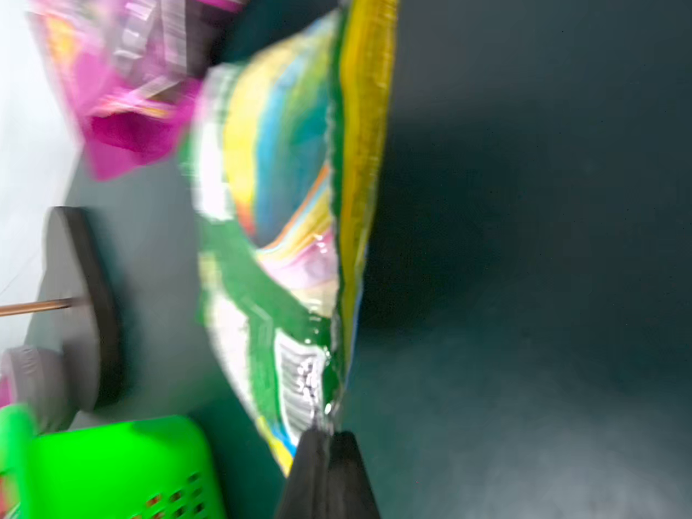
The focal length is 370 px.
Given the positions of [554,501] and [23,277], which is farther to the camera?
[23,277]

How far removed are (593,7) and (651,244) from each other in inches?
2.32

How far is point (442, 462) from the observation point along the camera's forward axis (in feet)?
0.44

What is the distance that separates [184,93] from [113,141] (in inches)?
1.84

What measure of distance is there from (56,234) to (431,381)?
16.97 inches

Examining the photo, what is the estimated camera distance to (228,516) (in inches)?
8.66

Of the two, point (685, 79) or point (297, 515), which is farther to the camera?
point (685, 79)

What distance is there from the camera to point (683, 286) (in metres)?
0.09

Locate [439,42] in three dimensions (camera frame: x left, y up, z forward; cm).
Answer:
(-3.0, 6.7, 12.2)

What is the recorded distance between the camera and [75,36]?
6.61 inches

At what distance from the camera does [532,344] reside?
11.3 centimetres

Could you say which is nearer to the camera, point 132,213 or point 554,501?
point 554,501

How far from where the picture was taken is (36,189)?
17.24 inches

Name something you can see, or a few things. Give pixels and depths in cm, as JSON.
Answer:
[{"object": "green bag", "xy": [283, 208], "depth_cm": 9.6}]

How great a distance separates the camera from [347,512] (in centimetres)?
6.9

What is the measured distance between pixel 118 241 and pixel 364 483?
32.3cm

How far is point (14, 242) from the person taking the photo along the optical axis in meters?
0.49

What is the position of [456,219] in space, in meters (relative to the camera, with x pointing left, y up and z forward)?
(-0.035, 0.012, 0.123)
